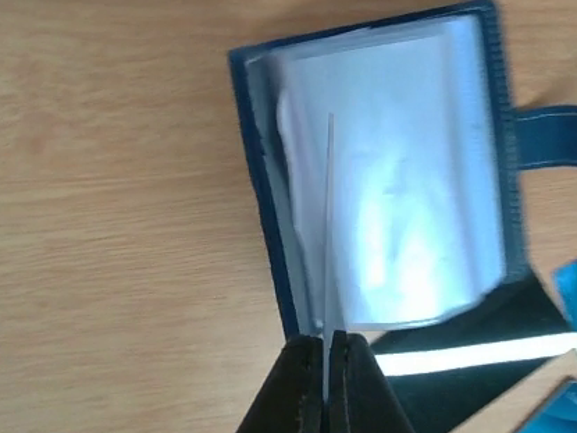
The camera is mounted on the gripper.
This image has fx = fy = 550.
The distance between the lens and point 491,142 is 18.0 cm.
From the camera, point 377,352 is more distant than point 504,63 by 3.2 cm.
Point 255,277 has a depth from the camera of 19.8 cm.
